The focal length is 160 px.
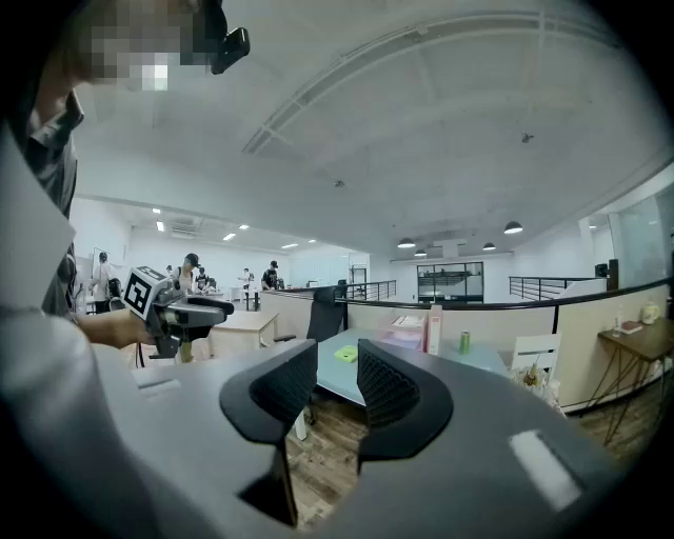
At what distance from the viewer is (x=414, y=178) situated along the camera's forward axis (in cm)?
324.4

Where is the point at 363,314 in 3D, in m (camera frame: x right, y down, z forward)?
(0.247, 0.493, 1.460)

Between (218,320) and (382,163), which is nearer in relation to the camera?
(218,320)

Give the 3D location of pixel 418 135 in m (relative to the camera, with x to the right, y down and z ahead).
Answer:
(1.384, -2.188, 2.113)

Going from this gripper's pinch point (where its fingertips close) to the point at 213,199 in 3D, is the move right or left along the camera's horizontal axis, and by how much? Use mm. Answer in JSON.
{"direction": "left", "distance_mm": 1878}

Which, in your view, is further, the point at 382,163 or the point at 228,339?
the point at 382,163

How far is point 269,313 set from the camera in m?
2.14

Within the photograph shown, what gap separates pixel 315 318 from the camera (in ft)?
5.26

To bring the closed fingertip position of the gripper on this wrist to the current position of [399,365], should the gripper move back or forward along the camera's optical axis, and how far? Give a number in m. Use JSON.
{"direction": "back", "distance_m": 0.039}

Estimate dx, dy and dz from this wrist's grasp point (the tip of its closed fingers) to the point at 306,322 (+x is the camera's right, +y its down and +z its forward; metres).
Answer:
(-0.367, 0.673, 1.721)

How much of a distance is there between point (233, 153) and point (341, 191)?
262.9cm

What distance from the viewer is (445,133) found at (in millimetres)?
1943

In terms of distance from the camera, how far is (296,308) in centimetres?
195.4

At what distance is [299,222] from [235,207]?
1.31 m

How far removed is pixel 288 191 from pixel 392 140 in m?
2.17

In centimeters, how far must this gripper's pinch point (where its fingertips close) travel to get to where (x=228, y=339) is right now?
177.1

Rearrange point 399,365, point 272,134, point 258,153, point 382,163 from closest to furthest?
point 399,365, point 272,134, point 258,153, point 382,163

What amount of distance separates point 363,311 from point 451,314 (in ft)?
2.48

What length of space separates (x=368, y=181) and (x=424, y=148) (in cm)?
146.0

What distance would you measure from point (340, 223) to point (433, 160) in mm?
2606

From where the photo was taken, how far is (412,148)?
96.10 inches

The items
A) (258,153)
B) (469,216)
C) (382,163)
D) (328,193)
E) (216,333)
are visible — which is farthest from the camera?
(469,216)

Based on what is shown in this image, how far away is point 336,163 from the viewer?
116.60 inches

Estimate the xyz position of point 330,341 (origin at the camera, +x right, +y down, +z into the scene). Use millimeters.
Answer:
(-62, 628, 1181)

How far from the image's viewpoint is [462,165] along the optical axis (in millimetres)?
2557

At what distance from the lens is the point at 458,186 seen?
320.2 cm
